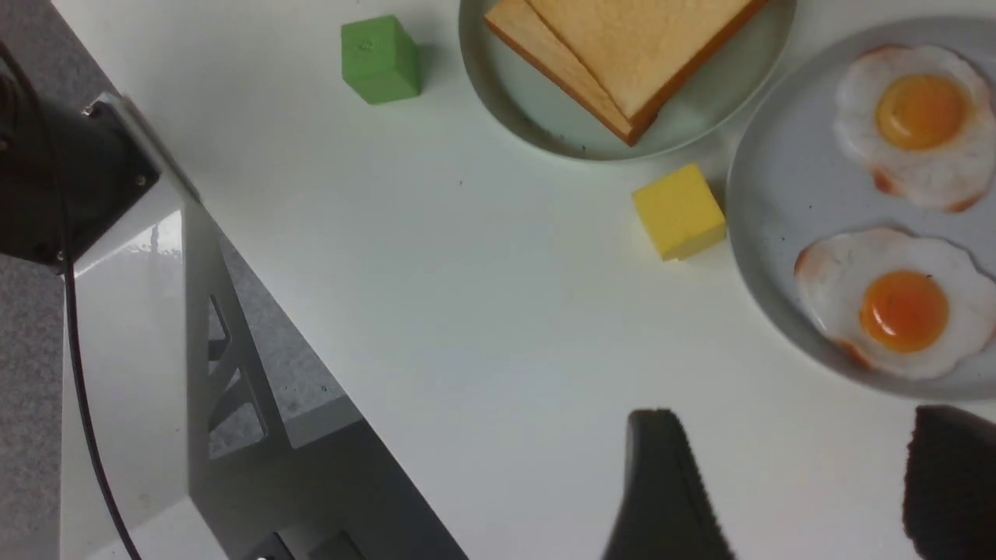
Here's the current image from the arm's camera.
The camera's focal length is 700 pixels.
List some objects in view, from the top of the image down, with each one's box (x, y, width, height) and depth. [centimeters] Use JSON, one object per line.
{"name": "bread slice", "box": [527, 0, 239, 121], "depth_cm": 37.0}
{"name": "bread slice", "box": [485, 0, 171, 145], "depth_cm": 40.0}
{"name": "gray plate", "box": [459, 0, 337, 160], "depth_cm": 41.8}
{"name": "green cube", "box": [341, 15, 80, 89], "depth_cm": 41.0}
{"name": "gray plate", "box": [727, 17, 269, 384], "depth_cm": 36.8}
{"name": "fried egg", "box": [833, 46, 163, 166], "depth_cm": 34.9}
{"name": "yellow cube", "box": [633, 163, 93, 98], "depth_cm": 35.0}
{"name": "fried egg", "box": [794, 227, 202, 153], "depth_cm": 33.5}

